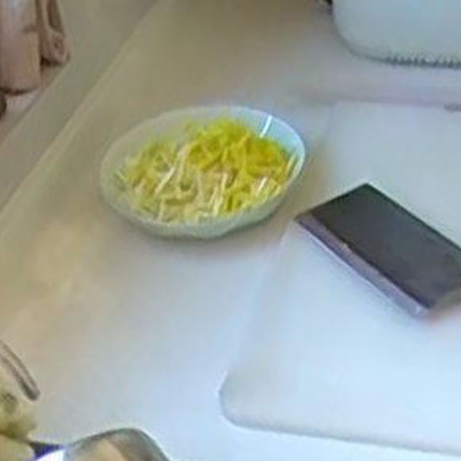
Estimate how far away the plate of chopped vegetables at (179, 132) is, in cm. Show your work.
Edges: (99, 169), (303, 169)
Real span ~ 20.0 cm
Span in pixels = 303 - 99 = 204 px
Focal length ~ 1050 px
Distance = focal length * real span / span in pixels = 1050 * 20.0 / 204 = 102.9 cm
